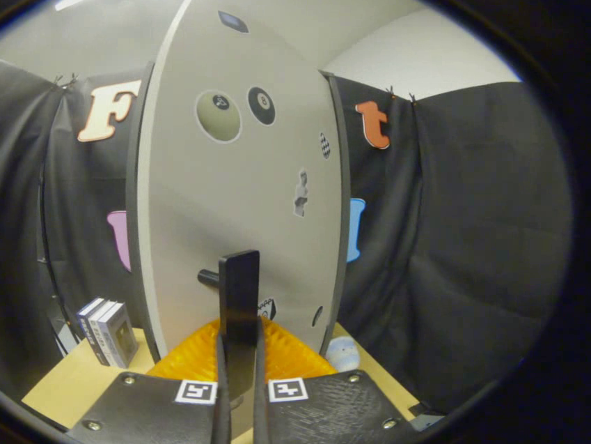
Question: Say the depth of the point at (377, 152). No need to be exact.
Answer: 102 centimeters.

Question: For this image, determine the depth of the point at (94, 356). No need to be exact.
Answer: 42 centimeters.

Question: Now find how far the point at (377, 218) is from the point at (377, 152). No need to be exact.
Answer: 36 centimeters.

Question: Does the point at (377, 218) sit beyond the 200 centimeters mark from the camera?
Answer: No.

